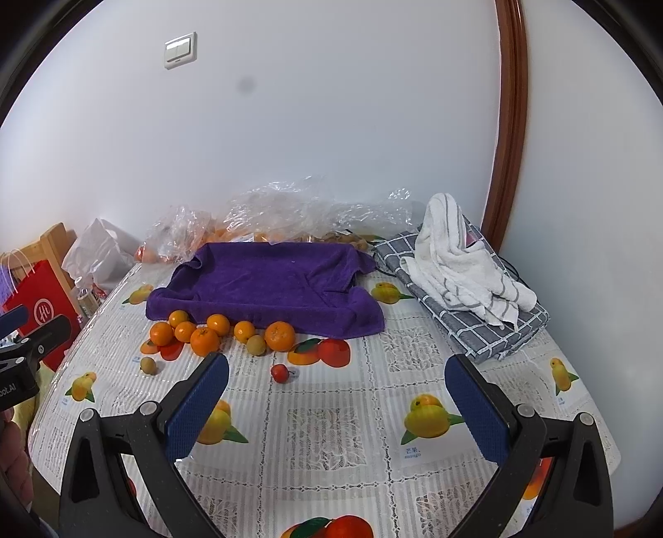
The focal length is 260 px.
**Question:** How distant is pixel (437,146) from pixel (266,349)? Measure in millimeters.
**Answer:** Roughly 570 millimeters

**Question:** Which one is more in the foreground, pixel (236,267) or pixel (129,383)?
**Answer:** Pixel (129,383)

**Question:** How far from pixel (404,388) is pixel (447,174)? Measure in millimeters.
**Answer:** Roughly 524 millimeters

**Question:** Of pixel (404,388) and pixel (437,146), which lies nearer to the camera?
**Answer:** Pixel (404,388)

**Question:** Where along the depth axis is pixel (266,349), counting from the camera? Measure in millimeters.
**Answer:** Roughly 330 millimeters

**Question:** From this vantage point, how far off is pixel (534,284)? Measure in millimeters.
**Answer:** Roughly 479 millimeters

